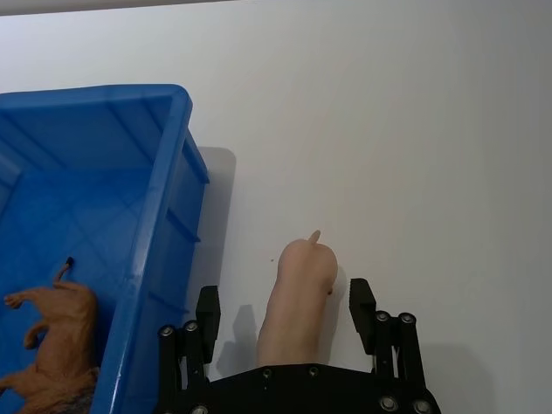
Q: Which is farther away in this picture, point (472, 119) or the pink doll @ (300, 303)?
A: point (472, 119)
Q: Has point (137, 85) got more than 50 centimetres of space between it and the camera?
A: nope
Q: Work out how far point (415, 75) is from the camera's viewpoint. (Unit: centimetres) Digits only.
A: 29.0
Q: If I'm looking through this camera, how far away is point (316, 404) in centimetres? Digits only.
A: 10.1
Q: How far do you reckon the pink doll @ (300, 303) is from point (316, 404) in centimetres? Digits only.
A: 6.2
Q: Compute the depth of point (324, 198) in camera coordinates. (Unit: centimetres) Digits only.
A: 24.2
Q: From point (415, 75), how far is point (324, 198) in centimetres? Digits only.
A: 14.3
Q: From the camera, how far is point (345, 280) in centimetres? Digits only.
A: 21.2
